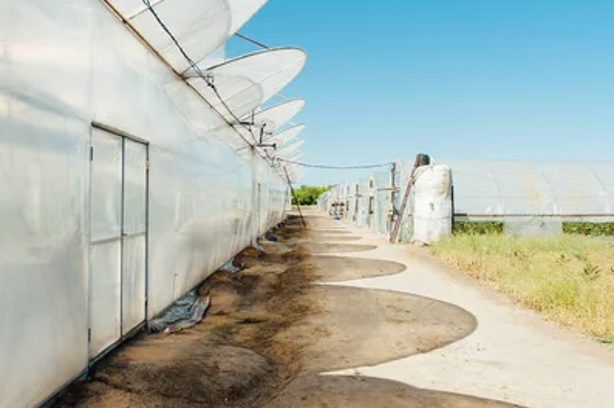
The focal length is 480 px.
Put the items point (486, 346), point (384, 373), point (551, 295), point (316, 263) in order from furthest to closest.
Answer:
point (316, 263) > point (551, 295) > point (486, 346) > point (384, 373)

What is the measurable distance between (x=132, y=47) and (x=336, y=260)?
9.00 m

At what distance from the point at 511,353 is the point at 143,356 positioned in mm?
3771

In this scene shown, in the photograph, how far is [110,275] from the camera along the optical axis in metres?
4.52

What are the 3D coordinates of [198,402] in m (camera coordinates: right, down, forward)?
(-0.88, 1.61, 3.90)

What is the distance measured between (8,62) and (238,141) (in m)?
10.2

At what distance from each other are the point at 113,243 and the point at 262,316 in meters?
3.14

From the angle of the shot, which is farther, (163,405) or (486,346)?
(486,346)

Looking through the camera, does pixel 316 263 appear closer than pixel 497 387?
No

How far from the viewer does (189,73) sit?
701 centimetres

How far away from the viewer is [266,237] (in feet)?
68.5

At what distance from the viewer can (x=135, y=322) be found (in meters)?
5.23

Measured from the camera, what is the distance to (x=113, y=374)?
13.4 feet

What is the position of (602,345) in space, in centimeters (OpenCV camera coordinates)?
(319, 153, 541)

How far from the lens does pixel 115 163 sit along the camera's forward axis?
460 centimetres

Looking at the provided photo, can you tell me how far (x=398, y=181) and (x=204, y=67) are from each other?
12.4 m

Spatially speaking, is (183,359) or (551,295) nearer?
(183,359)

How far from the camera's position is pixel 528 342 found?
5.59 metres

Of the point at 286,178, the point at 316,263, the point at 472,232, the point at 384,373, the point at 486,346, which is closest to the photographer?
the point at 384,373

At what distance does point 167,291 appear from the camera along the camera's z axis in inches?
250

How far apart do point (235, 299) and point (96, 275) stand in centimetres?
415

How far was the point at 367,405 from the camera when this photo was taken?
3.71 metres

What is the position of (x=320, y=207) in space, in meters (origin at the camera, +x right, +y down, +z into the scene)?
(2.09, 0.62, 76.12)
